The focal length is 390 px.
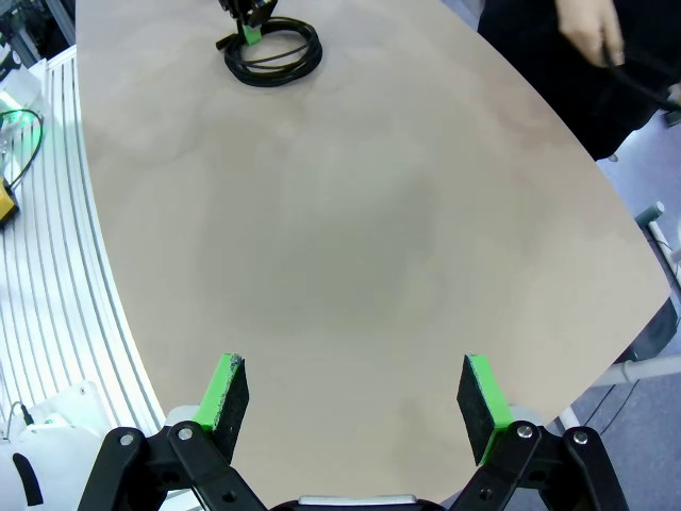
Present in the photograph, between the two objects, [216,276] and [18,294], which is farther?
[18,294]

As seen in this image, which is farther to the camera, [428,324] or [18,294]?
[18,294]

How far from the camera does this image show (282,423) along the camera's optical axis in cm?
31.9

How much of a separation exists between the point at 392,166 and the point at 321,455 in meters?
0.302

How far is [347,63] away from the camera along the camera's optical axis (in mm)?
464

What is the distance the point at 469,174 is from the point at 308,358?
26.7cm

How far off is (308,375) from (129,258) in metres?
0.224

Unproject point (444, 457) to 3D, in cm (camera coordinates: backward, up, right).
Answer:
(-31.3, -17.9, 9.4)

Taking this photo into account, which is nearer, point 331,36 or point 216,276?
point 216,276

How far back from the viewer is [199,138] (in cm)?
41.6

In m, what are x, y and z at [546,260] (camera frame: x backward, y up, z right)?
(-0.382, 0.003, 0.226)

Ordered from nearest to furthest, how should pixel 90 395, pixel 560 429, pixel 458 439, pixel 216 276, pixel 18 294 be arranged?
1. pixel 458 439
2. pixel 216 276
3. pixel 90 395
4. pixel 18 294
5. pixel 560 429

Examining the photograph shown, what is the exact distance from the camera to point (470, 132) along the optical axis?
434 mm

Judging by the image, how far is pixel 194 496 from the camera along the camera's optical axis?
1.372 feet

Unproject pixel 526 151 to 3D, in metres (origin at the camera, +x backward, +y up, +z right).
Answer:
(-0.430, 0.139, 0.232)

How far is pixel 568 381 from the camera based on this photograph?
0.339m

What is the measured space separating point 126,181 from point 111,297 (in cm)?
19.8

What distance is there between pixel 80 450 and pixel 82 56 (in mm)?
610

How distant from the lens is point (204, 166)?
0.403 m

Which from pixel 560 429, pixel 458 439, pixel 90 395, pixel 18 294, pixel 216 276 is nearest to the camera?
pixel 458 439

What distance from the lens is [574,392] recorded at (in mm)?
335

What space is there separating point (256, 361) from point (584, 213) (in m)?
0.412

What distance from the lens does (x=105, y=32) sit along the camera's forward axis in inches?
19.53
